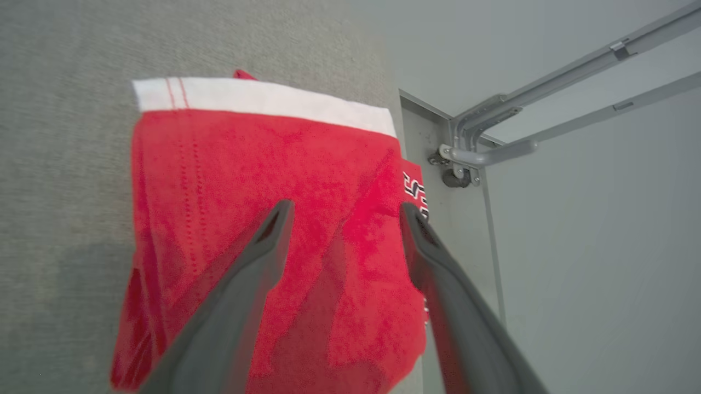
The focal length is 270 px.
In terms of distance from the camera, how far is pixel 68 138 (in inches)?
4.73

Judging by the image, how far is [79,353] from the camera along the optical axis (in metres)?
0.107

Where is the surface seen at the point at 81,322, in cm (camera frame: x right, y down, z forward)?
(-11.6, 5.6, 10.9)

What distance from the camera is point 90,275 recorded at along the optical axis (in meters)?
0.114

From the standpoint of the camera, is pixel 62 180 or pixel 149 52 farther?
pixel 149 52

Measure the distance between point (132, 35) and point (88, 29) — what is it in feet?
0.065

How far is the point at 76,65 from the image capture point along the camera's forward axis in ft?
0.420

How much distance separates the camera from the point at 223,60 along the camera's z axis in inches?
6.88

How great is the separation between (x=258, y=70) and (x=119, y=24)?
8.0 centimetres

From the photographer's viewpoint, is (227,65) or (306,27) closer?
(227,65)

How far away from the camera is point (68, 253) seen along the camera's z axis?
0.366 ft

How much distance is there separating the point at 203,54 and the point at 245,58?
0.027m

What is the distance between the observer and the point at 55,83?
12.2cm

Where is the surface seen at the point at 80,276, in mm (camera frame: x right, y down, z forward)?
(-118, 37, 112)

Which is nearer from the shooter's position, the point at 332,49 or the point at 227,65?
the point at 227,65

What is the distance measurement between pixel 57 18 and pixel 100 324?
15.4cm

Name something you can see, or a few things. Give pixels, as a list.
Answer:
- garment (263,174)
- caster (454,181)

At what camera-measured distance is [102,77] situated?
133 millimetres
